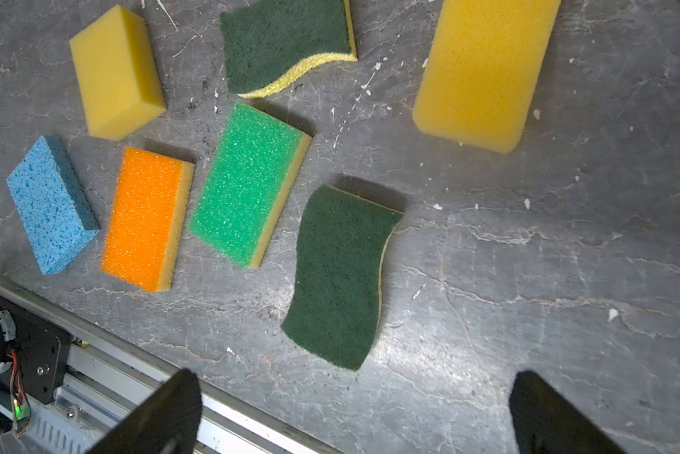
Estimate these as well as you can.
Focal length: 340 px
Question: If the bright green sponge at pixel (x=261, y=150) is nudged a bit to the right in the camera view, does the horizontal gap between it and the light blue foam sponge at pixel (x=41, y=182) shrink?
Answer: no

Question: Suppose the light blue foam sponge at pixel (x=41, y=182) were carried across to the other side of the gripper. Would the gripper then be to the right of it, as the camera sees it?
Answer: no

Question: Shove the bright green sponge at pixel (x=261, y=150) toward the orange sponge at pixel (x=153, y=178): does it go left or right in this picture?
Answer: left

